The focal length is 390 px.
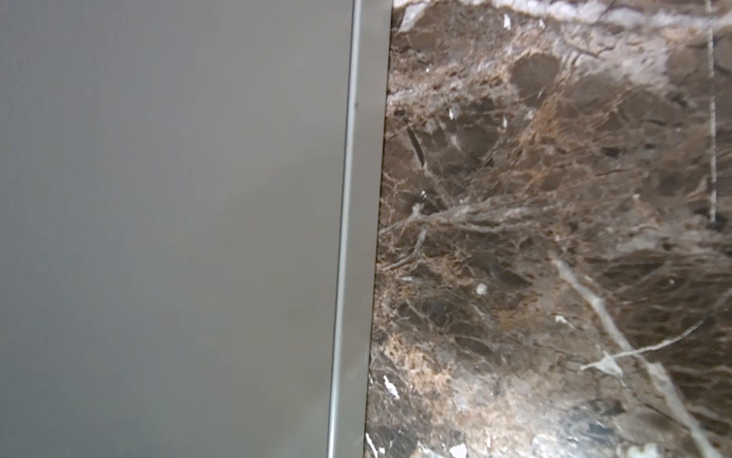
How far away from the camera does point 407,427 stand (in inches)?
5.96

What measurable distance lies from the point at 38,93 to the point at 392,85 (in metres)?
0.11

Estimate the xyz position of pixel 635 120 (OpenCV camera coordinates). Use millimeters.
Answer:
(81, -30, 109)

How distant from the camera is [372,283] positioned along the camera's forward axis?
16.5 cm

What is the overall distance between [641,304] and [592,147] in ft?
0.16

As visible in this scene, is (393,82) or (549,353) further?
(393,82)

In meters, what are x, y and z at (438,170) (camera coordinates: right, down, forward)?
(0.029, -0.021, 0.150)

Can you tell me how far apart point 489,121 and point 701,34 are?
0.207ft

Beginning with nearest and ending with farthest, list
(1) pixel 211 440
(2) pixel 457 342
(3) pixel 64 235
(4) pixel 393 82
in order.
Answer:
1. (3) pixel 64 235
2. (1) pixel 211 440
3. (2) pixel 457 342
4. (4) pixel 393 82

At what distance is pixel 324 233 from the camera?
14.8 centimetres

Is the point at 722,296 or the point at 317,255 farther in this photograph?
the point at 317,255

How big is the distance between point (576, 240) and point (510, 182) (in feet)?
0.10

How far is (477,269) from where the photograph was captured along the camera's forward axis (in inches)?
5.39

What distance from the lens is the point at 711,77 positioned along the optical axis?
0.10 metres

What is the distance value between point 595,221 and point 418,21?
101mm

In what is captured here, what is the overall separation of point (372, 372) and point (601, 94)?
12.9 cm

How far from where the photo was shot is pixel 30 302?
8.6cm

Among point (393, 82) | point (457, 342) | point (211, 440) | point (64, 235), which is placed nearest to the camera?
point (64, 235)

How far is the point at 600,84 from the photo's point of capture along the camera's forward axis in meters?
0.12

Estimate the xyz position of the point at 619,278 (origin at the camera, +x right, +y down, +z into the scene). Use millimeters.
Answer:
(78, 14, 108)

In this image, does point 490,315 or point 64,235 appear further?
point 490,315

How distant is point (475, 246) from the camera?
0.14 m

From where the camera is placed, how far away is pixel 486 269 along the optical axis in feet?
0.44
